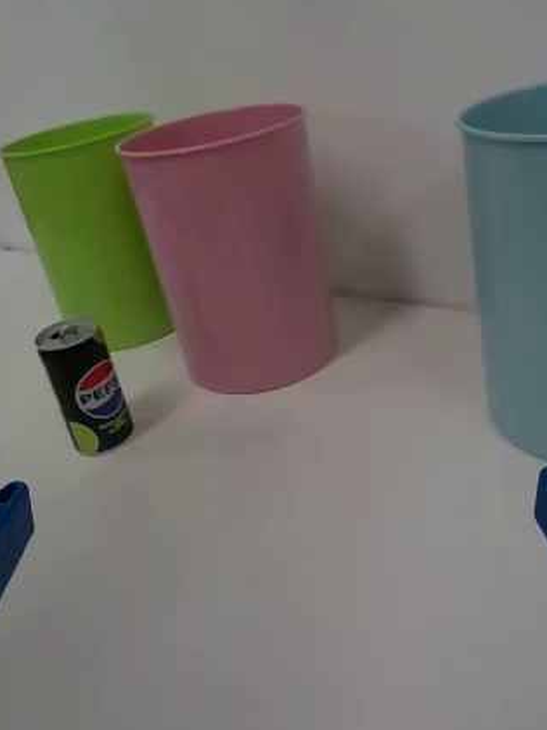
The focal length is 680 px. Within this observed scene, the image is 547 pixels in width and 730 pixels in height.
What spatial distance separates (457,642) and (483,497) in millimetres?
110

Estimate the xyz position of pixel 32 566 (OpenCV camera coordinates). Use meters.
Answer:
(-0.161, 0.133, 0.467)

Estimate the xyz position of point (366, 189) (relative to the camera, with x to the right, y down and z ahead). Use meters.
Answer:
(0.091, -0.174, 0.659)

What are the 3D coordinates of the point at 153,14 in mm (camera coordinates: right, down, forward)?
(-129, -374, 694)

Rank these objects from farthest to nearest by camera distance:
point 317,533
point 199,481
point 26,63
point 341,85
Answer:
point 26,63 > point 341,85 > point 199,481 > point 317,533

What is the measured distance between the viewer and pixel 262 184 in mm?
520

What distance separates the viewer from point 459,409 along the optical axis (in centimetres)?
52.9

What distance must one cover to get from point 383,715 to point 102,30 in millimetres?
728

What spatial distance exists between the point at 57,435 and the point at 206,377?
139 millimetres

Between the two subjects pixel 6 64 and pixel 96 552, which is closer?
pixel 96 552

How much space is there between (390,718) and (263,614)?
0.302 ft

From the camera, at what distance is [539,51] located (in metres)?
0.506

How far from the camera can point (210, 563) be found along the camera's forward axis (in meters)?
0.439

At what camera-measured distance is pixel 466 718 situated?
0.323m

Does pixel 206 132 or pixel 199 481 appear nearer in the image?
pixel 199 481

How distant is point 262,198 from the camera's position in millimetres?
525

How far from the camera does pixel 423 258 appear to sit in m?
0.664

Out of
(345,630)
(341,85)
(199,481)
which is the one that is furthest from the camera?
(341,85)

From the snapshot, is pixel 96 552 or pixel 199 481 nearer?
pixel 96 552

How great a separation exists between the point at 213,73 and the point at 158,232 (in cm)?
24.0

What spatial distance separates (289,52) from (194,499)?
0.421m

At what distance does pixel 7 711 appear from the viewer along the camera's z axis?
14.71 inches

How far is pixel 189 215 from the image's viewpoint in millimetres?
526
